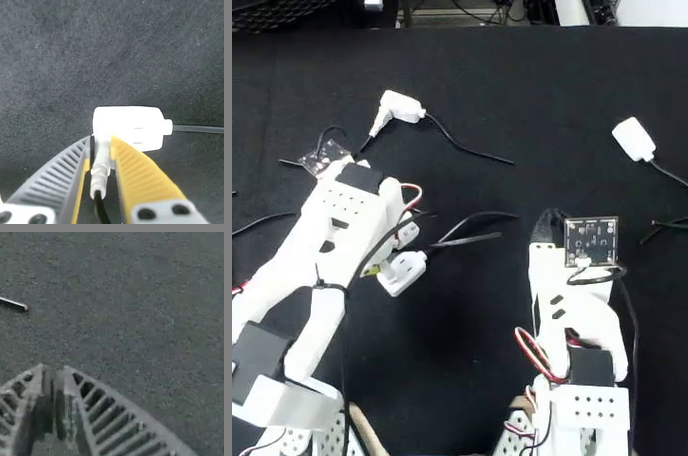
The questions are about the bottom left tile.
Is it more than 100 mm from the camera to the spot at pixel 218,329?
Yes.

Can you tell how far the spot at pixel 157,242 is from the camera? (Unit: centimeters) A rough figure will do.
30

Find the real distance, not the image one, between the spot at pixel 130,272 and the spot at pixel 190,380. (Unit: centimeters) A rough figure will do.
8

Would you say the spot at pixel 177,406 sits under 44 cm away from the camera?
Yes.

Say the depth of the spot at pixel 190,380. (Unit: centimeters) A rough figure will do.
24

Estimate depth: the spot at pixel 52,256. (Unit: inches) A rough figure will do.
11

